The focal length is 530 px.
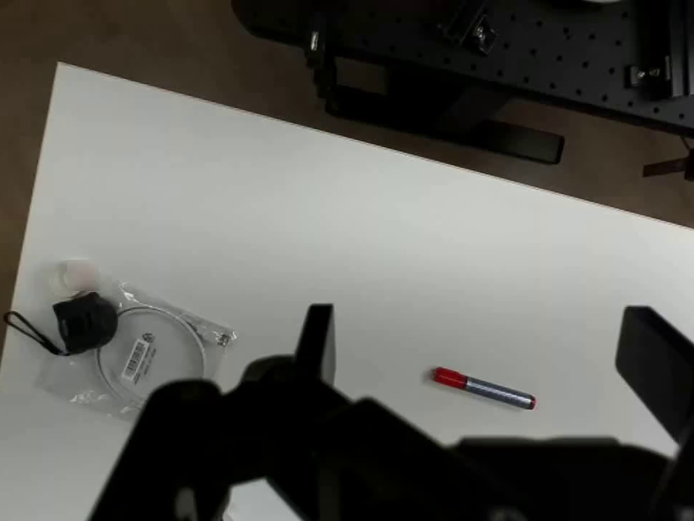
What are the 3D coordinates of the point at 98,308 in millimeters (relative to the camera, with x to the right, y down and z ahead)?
(-282, 55, 625)

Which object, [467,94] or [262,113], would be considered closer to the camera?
[467,94]

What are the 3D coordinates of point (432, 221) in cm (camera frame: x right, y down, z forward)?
(10.3, -4.7, 63.0)

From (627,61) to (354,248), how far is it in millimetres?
369

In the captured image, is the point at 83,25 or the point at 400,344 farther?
the point at 83,25

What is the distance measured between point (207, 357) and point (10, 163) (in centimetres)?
115.9

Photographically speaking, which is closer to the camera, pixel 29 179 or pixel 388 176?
pixel 388 176

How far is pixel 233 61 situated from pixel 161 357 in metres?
1.011

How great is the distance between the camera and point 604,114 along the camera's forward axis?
23.27 inches

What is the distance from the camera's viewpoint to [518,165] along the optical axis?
1.390 m

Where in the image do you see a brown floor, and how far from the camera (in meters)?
[154, 43], 1.435 meters

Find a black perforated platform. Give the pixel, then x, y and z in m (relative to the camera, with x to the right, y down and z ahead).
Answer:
[580, 72], at (0.258, -0.207, 0.572)

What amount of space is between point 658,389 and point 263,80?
1.428 metres

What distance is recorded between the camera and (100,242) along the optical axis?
0.643m

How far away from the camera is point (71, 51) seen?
144.6 centimetres

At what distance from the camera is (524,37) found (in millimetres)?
570

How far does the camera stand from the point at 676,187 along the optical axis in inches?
54.91

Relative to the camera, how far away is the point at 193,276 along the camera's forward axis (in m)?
0.644

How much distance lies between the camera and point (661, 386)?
132 mm
